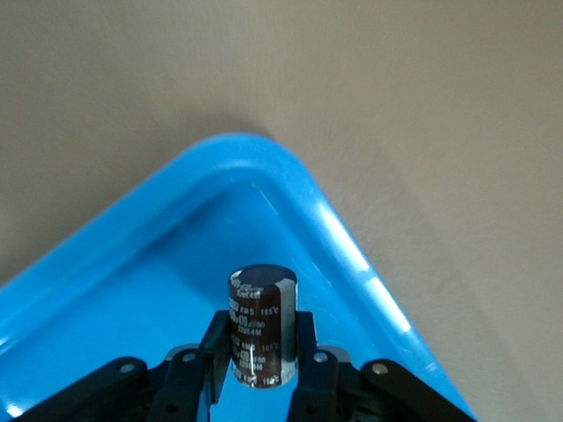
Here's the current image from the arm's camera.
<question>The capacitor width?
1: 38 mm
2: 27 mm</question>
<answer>2</answer>
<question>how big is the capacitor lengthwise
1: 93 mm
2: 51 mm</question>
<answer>2</answer>
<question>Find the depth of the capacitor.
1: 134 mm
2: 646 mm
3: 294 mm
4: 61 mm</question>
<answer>1</answer>
